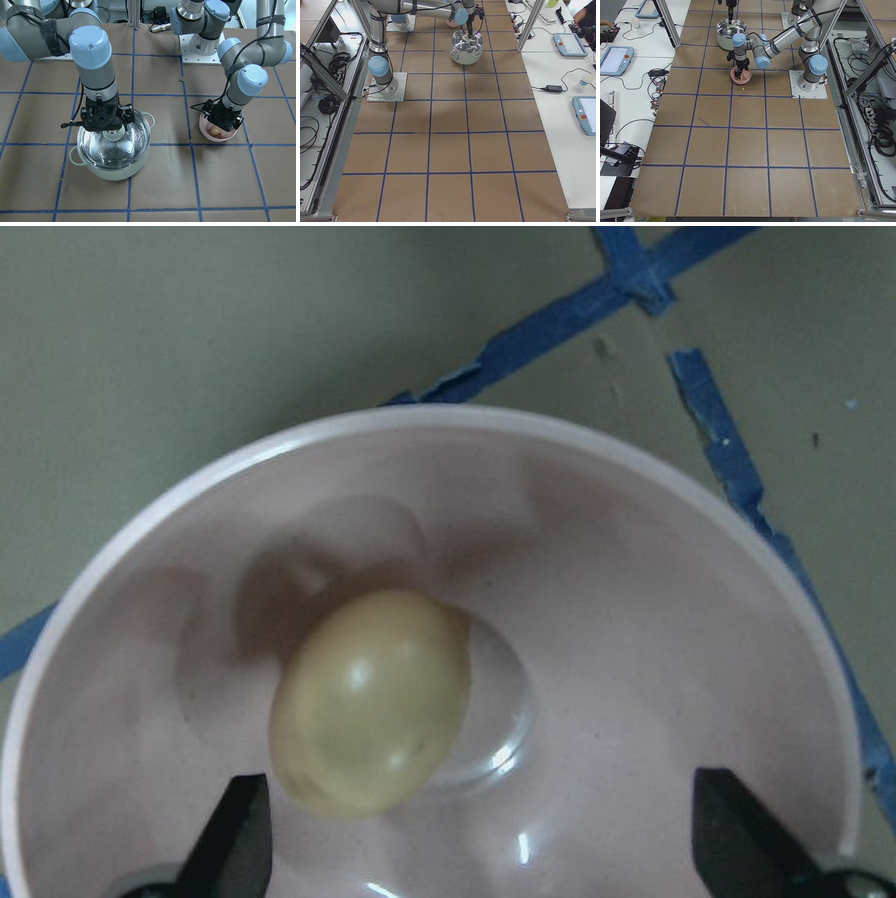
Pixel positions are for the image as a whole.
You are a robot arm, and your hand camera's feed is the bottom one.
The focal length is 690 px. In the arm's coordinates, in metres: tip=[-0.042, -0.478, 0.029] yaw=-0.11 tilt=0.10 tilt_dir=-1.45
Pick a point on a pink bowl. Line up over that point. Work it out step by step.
Pink bowl: at (657, 480)
Going straight down, the gripper lands at: (467, 742)
Error right in the picture ≈ 0.039 m
Error up in the picture ≈ 0.072 m
Picture right, in the arm's axes = (cos(yaw), sin(yaw)) = (cos(-0.11), sin(-0.11)) = (0.994, -0.110)
Picture up, in the arm's axes = (-sin(yaw), cos(yaw)) = (0.110, 0.994)
Move = error right * picture right + error up * picture up = 0.039 * (0.994, -0.110) + 0.072 * (0.110, 0.994) = (0.047, 0.067) m
Goal = tip + move = (-0.042, -0.478) + (0.047, 0.067) = (0.005, -0.411) m
Distance to move = sqrt(0.047^2 + 0.067^2) = 0.082 m
Already lined up (within 0.02 m)? 0.082 >= 0.02, so no
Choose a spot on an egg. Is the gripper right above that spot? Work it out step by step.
Egg: at (369, 702)
Going straight down, the gripper lands at: (467, 742)
Error right in the picture ≈ -0.025 m
Error up in the picture ≈ 0.022 m
Picture right, in the arm's axes = (cos(yaw), sin(yaw)) = (cos(-0.11), sin(-0.11)) = (0.994, -0.110)
Picture up, in the arm's axes = (-sin(yaw), cos(yaw)) = (0.110, 0.994)
Move = error right * picture right + error up * picture up = -0.025 * (0.994, -0.110) + 0.022 * (0.110, 0.994) = (-0.022, 0.025) m
Goal = tip + move = (-0.042, -0.478) + (-0.022, 0.025) = (-0.064, -0.453) m
Distance to move = sqrt((-0.022)^2 + 0.025^2) = 0.033 m
Lined up (within 0.02 m)? 0.033 >= 0.02, so no
